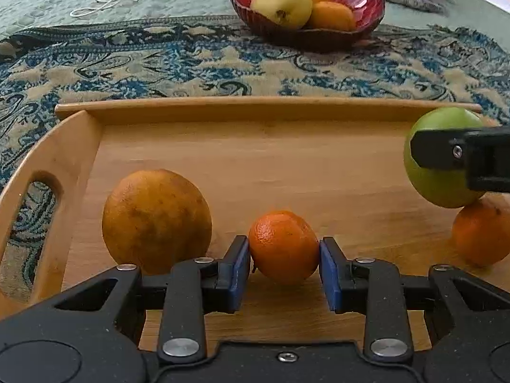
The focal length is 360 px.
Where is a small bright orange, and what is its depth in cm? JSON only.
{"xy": [284, 250], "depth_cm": 14.3}
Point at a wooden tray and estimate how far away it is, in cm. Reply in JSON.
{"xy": [327, 160], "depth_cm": 24.8}
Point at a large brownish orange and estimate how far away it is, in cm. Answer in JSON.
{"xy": [155, 220], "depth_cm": 13.9}
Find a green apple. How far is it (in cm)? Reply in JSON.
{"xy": [443, 187], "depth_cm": 17.2}
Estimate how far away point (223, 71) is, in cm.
34.5
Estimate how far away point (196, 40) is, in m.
0.398
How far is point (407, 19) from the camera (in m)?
0.638
